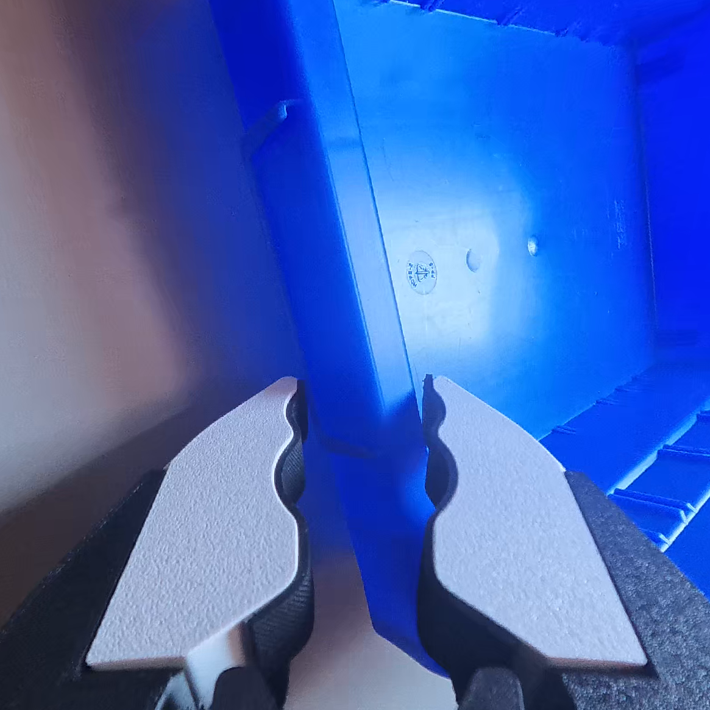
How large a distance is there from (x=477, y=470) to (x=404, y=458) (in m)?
0.032

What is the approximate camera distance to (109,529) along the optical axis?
0.079m

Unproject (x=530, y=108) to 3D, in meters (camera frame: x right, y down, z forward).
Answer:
(0.081, -0.109, 0.238)

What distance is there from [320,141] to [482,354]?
132 millimetres

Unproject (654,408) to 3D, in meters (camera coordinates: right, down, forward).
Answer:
(0.159, 0.030, 0.254)

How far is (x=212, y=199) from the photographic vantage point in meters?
0.148

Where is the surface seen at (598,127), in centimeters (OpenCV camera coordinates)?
(13.1, -11.7, 27.7)

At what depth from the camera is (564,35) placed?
252 mm

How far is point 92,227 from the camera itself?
5.06 inches

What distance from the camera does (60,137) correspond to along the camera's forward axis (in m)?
0.126

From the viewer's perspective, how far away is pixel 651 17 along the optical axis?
0.267 metres

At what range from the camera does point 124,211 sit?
13.3 cm

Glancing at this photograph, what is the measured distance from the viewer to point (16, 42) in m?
0.122

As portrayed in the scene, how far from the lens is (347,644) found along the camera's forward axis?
0.553 ft
